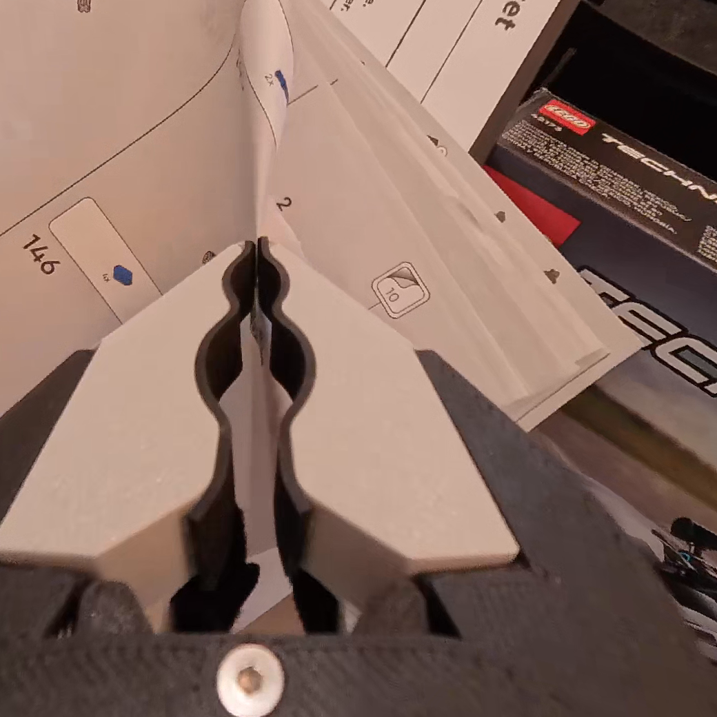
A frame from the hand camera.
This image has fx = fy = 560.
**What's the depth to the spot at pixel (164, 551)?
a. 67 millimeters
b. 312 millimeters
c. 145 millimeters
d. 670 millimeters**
a

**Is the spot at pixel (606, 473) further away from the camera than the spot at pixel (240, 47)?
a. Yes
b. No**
a

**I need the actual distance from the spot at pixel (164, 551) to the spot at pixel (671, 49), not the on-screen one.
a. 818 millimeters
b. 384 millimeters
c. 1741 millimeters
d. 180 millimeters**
a

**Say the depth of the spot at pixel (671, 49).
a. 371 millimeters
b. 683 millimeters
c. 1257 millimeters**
b

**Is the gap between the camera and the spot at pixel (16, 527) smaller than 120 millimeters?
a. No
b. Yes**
b

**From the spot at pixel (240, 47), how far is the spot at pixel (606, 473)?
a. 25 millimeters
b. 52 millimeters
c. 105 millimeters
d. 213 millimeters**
d

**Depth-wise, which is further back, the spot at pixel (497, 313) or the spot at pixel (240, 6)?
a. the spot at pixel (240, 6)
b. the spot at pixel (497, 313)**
b

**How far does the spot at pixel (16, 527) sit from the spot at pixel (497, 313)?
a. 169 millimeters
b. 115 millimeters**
a

